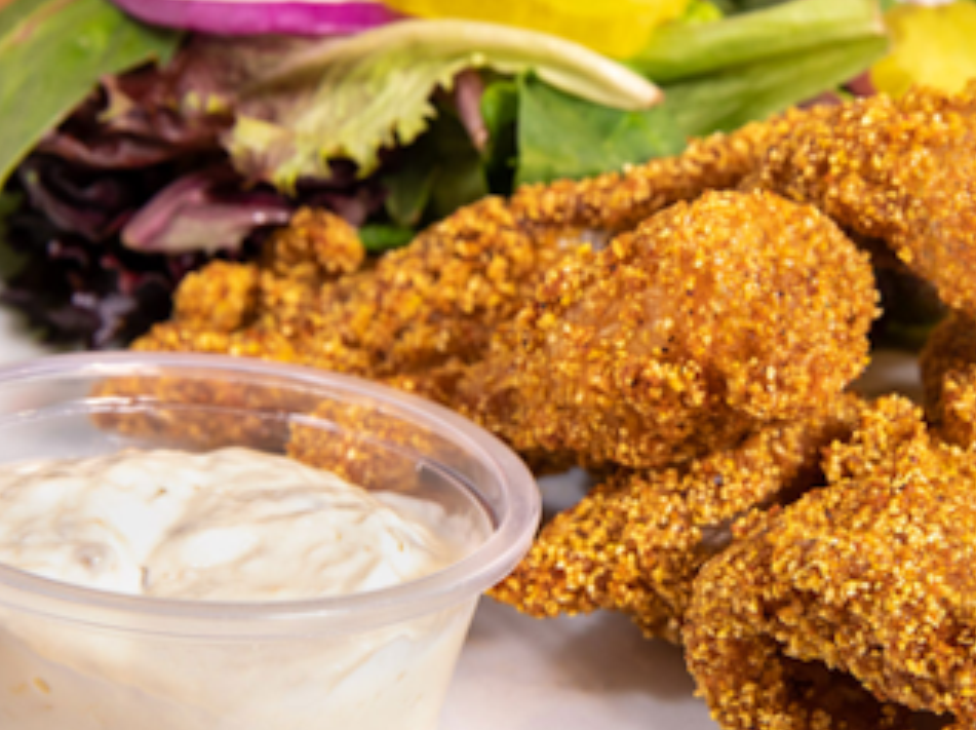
Is the spot at [312, 192] further away from the camera than the clear plastic sauce cup @ [167, 651]?

yes

Estimate depth: the green leafy garnish @ [398, 90]. Answer in inches.

14.3in

So how far away from us is the spot at [675, 562] in this picture, in inches?

11.8in

